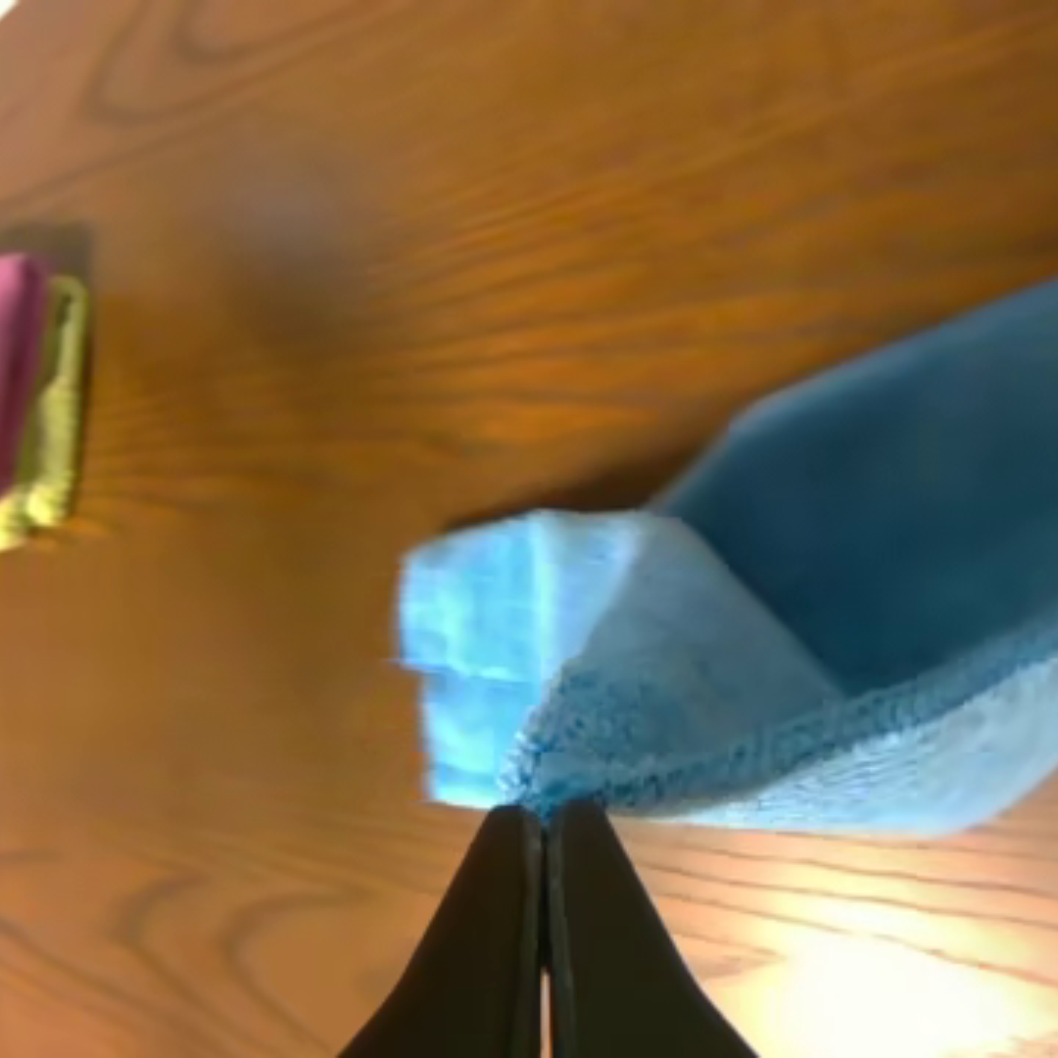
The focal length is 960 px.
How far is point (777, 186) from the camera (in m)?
0.299
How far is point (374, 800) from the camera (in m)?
0.408
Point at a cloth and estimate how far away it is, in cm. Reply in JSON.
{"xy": [927, 615], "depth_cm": 25.0}
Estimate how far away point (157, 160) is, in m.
0.502
